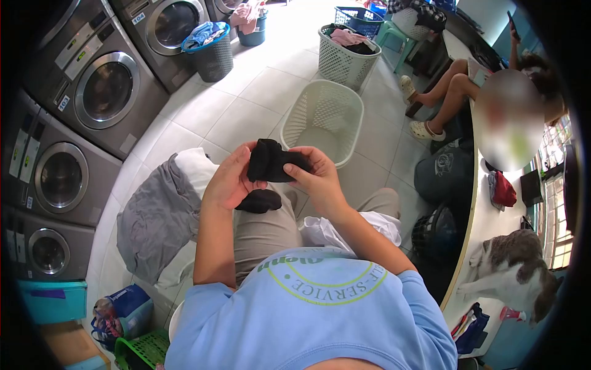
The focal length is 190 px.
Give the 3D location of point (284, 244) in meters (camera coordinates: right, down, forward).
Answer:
(-0.014, 0.152, 0.485)

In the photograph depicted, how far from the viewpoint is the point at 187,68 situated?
3.721 ft

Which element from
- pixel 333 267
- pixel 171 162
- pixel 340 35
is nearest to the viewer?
pixel 333 267

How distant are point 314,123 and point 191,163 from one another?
2.476 feet

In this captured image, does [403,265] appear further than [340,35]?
No

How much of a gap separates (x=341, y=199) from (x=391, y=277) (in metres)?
0.16

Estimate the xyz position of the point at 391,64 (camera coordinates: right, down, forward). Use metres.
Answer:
(1.005, -1.213, 1.381)

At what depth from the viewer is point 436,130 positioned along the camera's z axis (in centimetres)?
82.3

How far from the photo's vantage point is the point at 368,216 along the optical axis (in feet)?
1.66

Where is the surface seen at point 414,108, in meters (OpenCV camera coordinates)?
(0.955, -0.601, 1.123)

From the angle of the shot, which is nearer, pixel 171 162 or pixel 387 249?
pixel 387 249

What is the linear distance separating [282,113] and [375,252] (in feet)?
3.68

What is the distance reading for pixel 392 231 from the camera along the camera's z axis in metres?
0.48

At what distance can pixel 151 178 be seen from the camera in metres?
0.60

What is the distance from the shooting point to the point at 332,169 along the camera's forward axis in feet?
1.06

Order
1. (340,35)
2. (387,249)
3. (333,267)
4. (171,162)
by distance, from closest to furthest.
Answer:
(333,267), (387,249), (171,162), (340,35)

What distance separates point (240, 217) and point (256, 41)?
158.4 cm

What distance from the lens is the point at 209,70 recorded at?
1.09 m

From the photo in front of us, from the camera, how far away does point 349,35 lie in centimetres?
83.9

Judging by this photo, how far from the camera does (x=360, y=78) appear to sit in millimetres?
1076

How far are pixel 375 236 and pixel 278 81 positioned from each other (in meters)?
1.27

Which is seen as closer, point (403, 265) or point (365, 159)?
point (403, 265)

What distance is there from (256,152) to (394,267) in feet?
1.11
